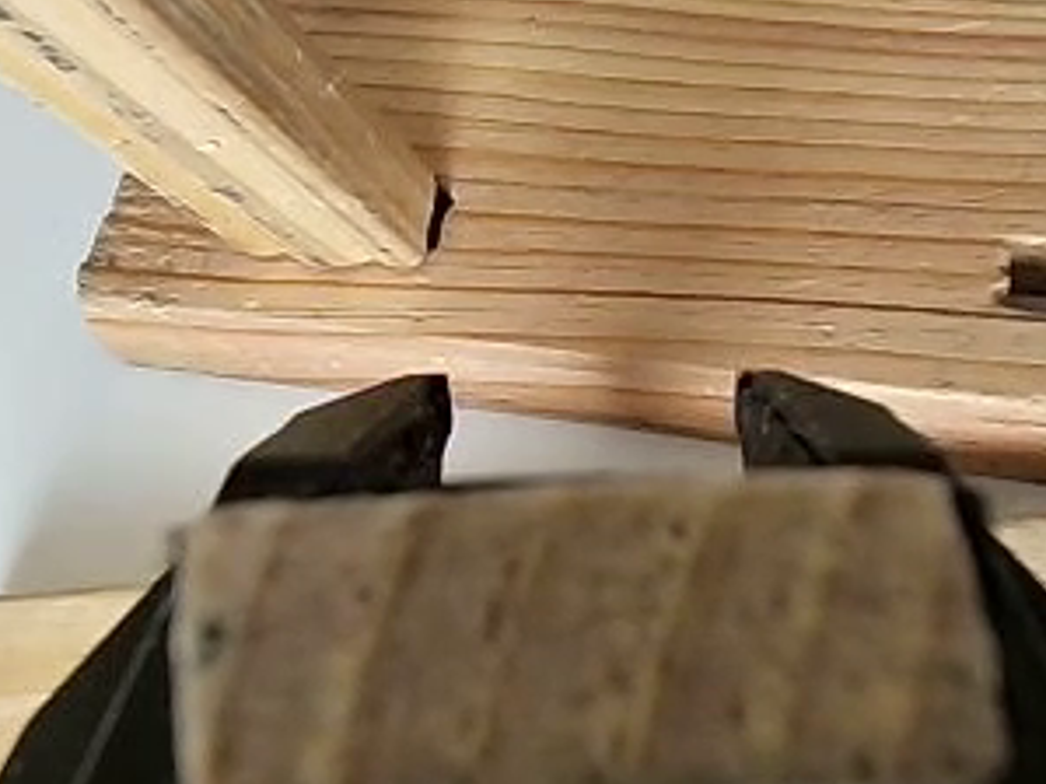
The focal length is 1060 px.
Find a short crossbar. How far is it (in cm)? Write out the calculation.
Location: (578, 642)
Edge pixels: (171, 670), (985, 629)
Span in pixels = √((985 − 171)² + (670 − 629)²) = 815 px
Real span ≈ 4.5 cm
Depth = focal length × real span ÷ span in pixels = 1060 × 4.5 ÷ 815 = 5.9 cm
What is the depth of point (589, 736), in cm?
5.6
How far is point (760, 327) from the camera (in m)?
0.17
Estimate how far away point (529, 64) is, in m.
0.19
